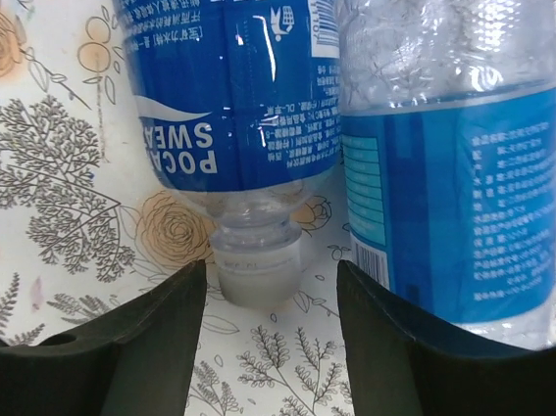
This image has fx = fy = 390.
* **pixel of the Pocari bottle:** <245, 99>
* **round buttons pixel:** round buttons not found
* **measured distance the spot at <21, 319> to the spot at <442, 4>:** 23 cm
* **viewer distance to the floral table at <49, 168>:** 16 cm
